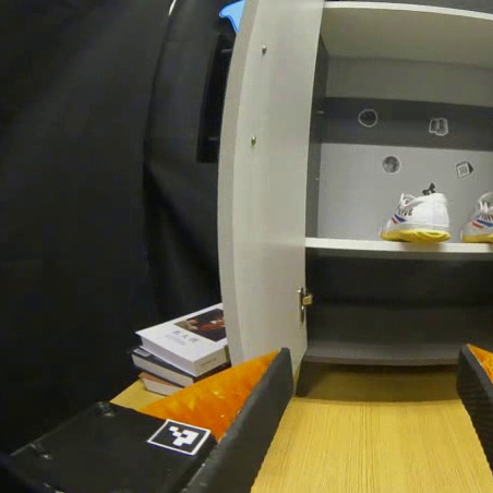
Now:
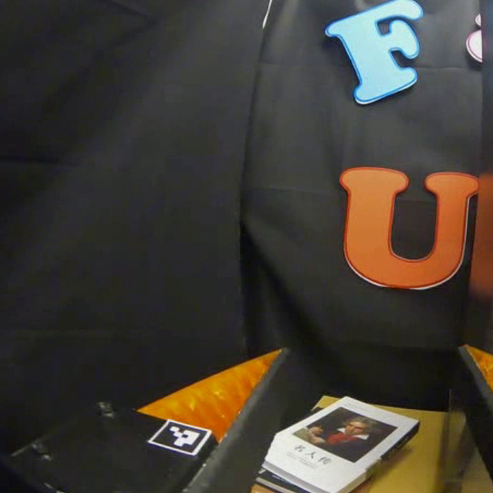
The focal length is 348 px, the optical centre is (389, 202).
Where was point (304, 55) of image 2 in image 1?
[201, 33]
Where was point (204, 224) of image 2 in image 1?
[116, 167]
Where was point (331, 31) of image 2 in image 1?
[223, 13]
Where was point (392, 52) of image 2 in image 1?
hidden
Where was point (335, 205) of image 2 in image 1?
[216, 151]
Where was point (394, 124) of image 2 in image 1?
hidden
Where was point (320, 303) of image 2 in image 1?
[205, 232]
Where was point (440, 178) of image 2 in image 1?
hidden
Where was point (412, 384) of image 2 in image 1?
hidden
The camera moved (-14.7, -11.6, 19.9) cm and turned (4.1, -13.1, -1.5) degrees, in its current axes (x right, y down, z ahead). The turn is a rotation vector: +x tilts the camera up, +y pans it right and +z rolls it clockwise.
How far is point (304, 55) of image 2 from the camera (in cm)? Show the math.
Match in image 1: (201, 33)
Lens distortion: too large to triangulate
Depth by eye ≈ 83.7 cm
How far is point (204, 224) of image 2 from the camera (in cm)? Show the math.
Match in image 1: (116, 167)
Lens distortion: too large to triangulate
Depth by eye ≈ 65.2 cm
